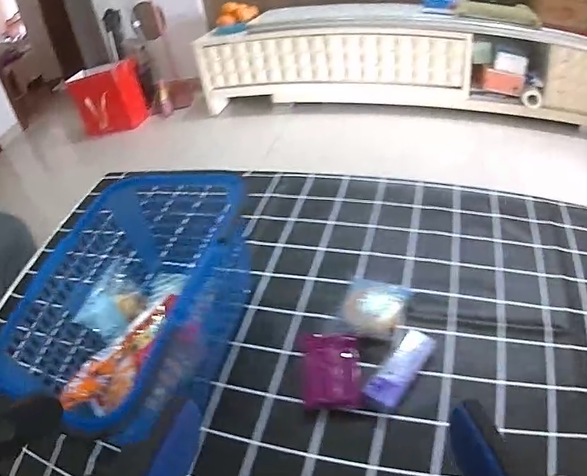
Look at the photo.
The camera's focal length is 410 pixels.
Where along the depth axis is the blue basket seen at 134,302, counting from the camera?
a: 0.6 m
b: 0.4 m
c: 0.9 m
b

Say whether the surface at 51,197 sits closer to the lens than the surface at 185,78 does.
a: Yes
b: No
a

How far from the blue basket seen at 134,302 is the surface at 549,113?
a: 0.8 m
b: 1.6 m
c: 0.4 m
b

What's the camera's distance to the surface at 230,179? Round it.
0.4 m.

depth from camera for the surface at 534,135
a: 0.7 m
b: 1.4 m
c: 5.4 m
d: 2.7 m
b

